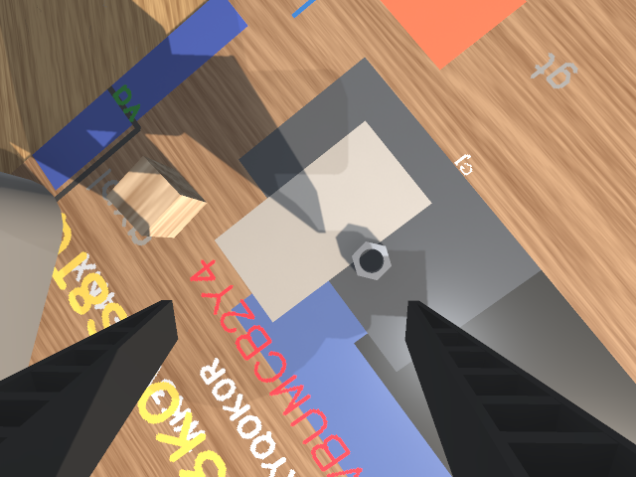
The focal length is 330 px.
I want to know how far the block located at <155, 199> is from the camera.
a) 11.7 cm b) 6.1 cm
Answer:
a) 11.7 cm
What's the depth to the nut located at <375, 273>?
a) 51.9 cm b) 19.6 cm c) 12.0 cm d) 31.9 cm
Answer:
c) 12.0 cm
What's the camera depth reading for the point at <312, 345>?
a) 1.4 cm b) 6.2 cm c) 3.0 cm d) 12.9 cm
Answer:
d) 12.9 cm
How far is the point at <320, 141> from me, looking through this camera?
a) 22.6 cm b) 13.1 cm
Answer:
b) 13.1 cm
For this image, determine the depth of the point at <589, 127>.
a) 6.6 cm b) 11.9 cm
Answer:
b) 11.9 cm
